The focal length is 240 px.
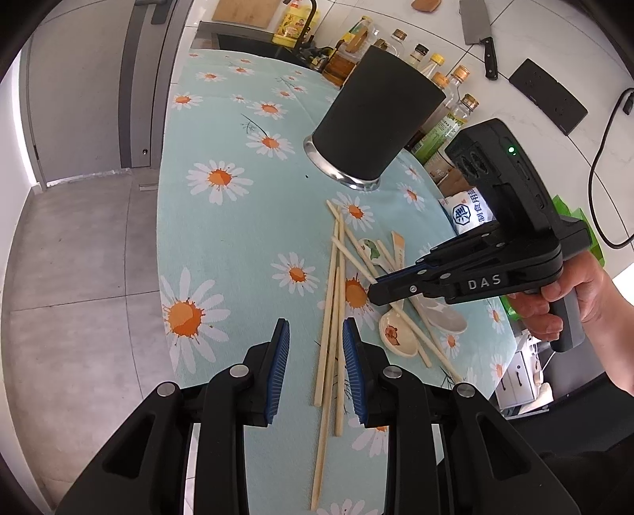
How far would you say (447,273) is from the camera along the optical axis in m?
0.14

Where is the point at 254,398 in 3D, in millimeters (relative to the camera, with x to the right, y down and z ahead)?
(-21, 44, 69)

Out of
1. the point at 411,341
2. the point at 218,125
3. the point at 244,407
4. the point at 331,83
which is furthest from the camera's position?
the point at 331,83

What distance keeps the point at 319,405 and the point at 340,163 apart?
0.25 meters

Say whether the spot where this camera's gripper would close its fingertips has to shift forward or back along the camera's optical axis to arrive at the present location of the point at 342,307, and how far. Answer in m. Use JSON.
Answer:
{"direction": "forward", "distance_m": 0.057}

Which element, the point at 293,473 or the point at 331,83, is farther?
the point at 331,83

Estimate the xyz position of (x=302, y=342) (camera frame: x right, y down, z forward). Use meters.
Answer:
(-0.011, 0.054, 0.164)

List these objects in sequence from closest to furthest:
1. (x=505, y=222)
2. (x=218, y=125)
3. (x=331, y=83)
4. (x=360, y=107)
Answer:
(x=505, y=222) < (x=360, y=107) < (x=218, y=125) < (x=331, y=83)

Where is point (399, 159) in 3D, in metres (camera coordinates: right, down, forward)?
(0.160, -0.209, 0.433)

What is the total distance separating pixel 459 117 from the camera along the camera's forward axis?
373 millimetres

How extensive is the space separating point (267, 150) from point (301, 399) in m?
0.25

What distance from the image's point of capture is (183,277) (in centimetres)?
14.8

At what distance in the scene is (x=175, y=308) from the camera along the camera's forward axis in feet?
0.44

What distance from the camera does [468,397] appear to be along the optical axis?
6.1 cm

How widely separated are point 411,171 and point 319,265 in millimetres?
332

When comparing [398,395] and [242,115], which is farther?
[242,115]

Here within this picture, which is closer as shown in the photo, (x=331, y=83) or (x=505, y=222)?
(x=505, y=222)

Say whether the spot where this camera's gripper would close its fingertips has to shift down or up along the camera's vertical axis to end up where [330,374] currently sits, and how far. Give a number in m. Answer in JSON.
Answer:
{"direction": "down", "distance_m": 0.042}

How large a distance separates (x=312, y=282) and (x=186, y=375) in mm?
117

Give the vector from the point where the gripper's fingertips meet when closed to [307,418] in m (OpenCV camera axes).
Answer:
(-0.007, 0.065, 0.006)

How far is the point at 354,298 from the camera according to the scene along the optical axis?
0.675 feet

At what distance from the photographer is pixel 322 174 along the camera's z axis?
0.918ft

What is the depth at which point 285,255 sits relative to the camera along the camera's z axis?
0.20m

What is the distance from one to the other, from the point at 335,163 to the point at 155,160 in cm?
137.6

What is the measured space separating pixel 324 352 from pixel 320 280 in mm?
60

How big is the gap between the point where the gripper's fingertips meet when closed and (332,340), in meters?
0.05

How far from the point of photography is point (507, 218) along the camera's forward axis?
0.12 m
